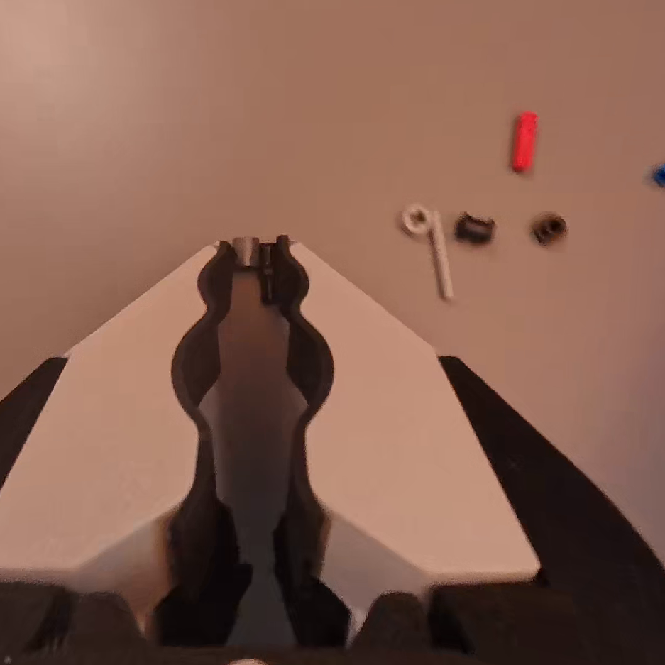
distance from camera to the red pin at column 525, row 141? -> Approximately 15.7 cm
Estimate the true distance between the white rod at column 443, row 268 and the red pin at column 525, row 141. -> Approximately 4.0 cm
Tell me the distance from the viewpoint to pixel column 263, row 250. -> Approximately 15.2 cm
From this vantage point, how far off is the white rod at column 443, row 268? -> Approximately 15.4 cm
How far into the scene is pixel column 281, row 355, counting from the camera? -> Approximately 15.2 cm
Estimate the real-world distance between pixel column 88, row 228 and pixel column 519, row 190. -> Approximately 11.8 cm
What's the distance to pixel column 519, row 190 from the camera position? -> Approximately 16.1 cm
